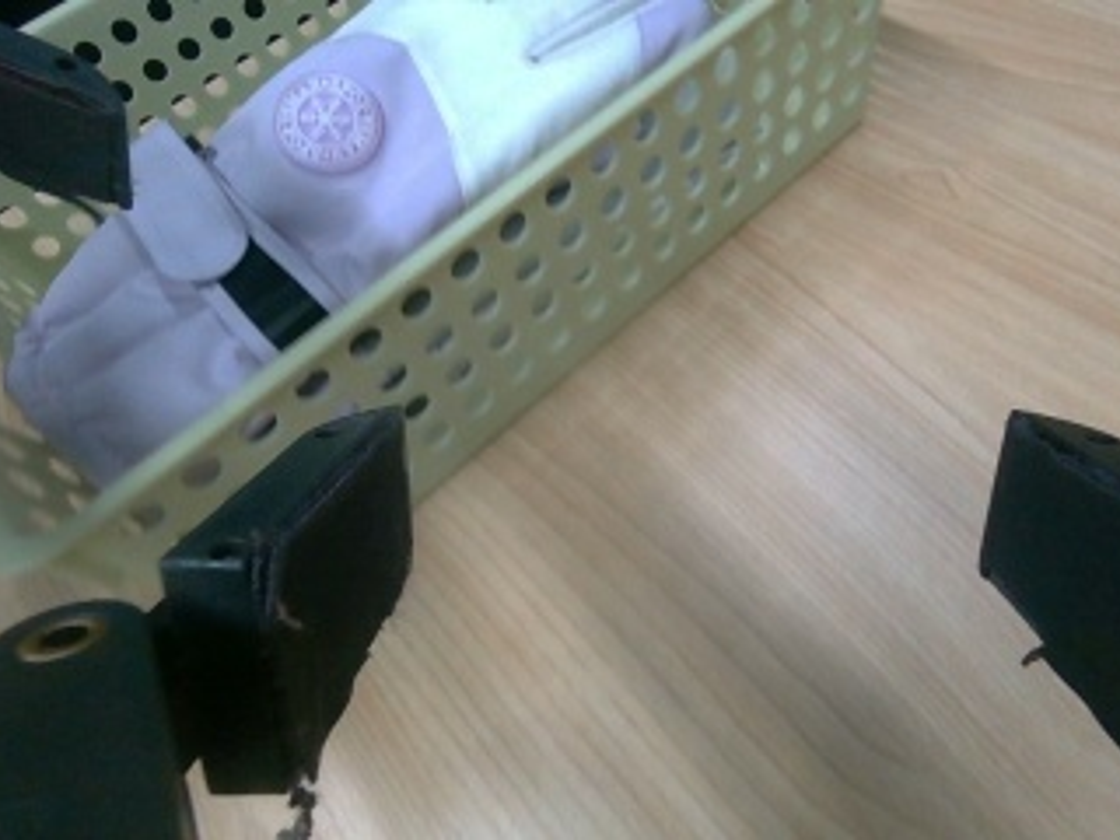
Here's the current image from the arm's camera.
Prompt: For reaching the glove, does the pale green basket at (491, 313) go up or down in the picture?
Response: up

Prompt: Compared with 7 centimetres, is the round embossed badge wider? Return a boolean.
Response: false

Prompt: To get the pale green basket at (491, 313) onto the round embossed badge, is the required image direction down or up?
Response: up

